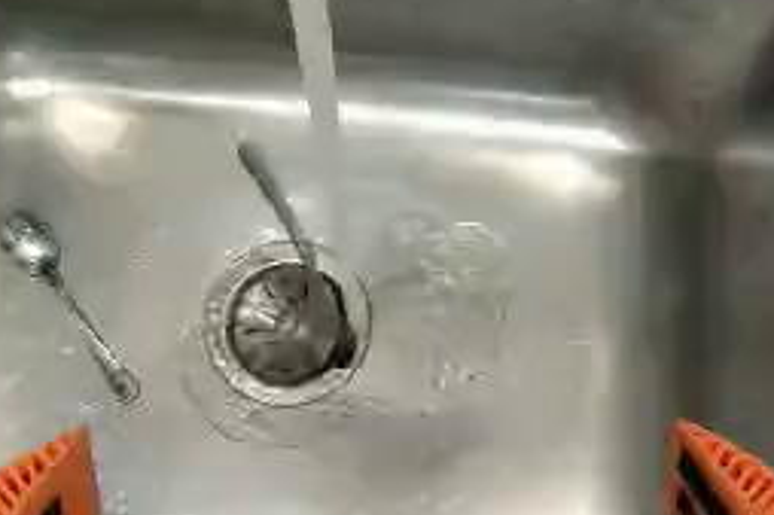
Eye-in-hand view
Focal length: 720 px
To keep a tool well away from the drain at <281, 324>, on which side of the spoon at <25, 233> should it wait, left or right in the image? Answer: left
To crop the drain at <281, 324> out of this picture while leaving the spoon at <25, 233> in, which edge, right or left, should the crop come from? Answer: right
